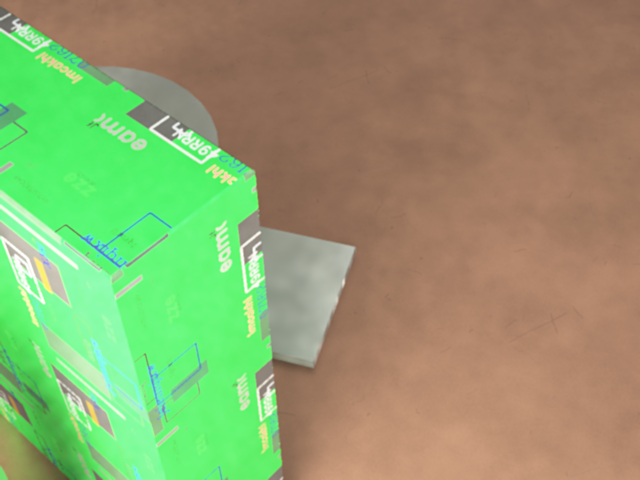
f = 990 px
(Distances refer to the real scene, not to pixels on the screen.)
Measure the straight-line distance from the point at (256, 290) to the point at (22, 163).
=> 8.9 centimetres
Estimate depth: the point at (150, 45).
=> 72.3 centimetres
Which has the larger depth value, the point at (27, 389) or the point at (35, 314)?
=> the point at (27, 389)
The point at (256, 290) is less than 40 centimetres from camera, true? Reply YES or NO.
=> YES
Could you estimate how far the point at (22, 163) is from the camera?
=> 30.5 centimetres
Compare the point at (16, 339) with the point at (582, 129): which one is closer to the camera?
=> the point at (16, 339)
